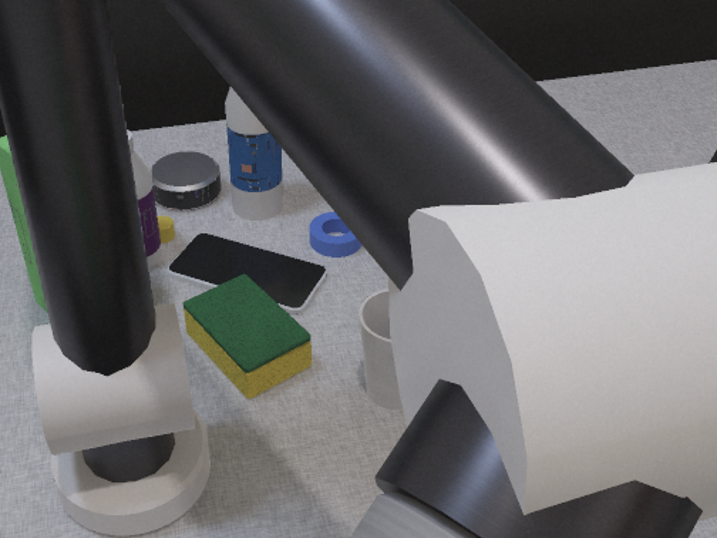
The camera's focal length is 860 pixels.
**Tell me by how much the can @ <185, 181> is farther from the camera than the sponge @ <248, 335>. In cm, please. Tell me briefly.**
That's about 20.1 centimeters.

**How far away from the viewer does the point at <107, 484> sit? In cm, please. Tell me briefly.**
I'd say 66.1 centimeters.

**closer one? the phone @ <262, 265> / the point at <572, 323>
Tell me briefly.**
Should be the point at <572, 323>.

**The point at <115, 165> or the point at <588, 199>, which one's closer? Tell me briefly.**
The nearer one is the point at <588, 199>.

